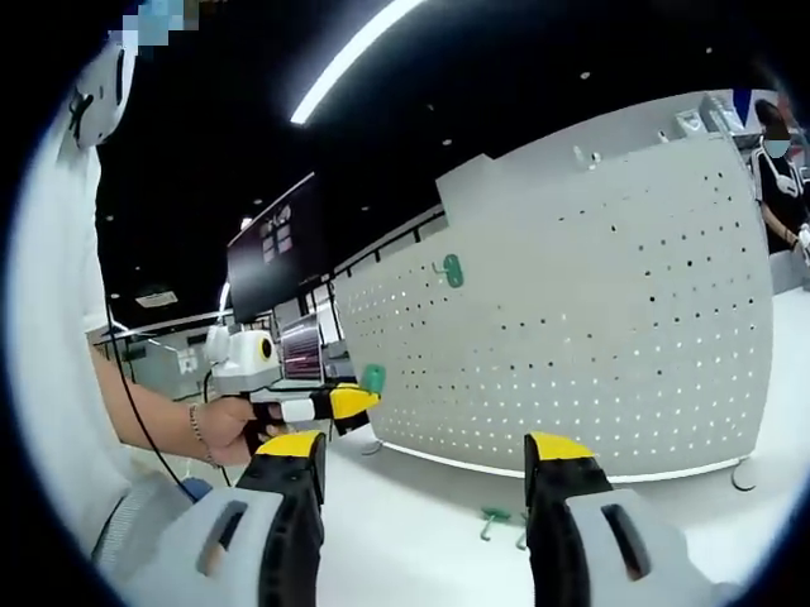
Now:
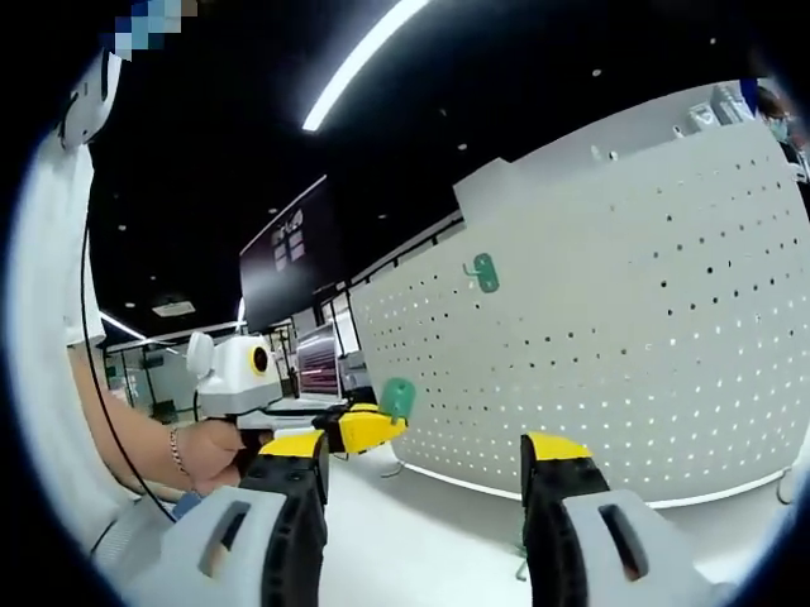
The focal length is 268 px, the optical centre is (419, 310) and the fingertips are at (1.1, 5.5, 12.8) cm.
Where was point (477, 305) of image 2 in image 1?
[446, 298]
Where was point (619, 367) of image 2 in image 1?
[588, 350]
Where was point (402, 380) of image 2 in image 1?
[380, 364]
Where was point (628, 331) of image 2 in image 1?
[596, 320]
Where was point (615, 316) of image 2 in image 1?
[583, 308]
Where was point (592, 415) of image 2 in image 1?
[563, 393]
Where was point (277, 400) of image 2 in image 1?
[278, 380]
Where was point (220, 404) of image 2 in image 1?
[236, 383]
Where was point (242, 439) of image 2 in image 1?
[253, 411]
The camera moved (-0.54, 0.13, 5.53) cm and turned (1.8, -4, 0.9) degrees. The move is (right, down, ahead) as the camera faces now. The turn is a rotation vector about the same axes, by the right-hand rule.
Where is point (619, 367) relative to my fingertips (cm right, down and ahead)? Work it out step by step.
Match in image 1: (588, 350)
Lens distortion: too large to triangulate
Depth by eye ~ 19.7 cm
Right of the camera ~ 18.8 cm
Down from the camera ~ 5.3 cm
Offset = (right, down, depth) - fingertips = (18.8, 5.3, 19.7) - (1.1, 5.5, 12.8) = (17.7, -0.2, 6.9) cm
Would closing now pinch that exact spot? no
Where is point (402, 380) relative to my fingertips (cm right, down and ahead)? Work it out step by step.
Match in image 1: (380, 364)
Lens distortion: small
Without the rotation = (380, 364) rotated by (-1.8, 4, -0.9) degrees = (400, 373)
Parallax in y = 373 - 380 = -7 px, too small to triangulate
Depth by eye ~ 19.9 cm
Right of the camera = (x - centre x) * depth / focal length = (402 - 419) * 19.9 / 268 = -1.3 cm
Down from the camera = (y - centre y) * depth / focal length = (380 - 310) * 19.9 / 268 = 5.2 cm
Offset = (right, down, depth) - fingertips = (-1.3, 5.2, 19.9) - (1.1, 5.5, 12.8) = (-2.4, -0.3, 7.1) cm
Would closing now pinch that exact spot? no
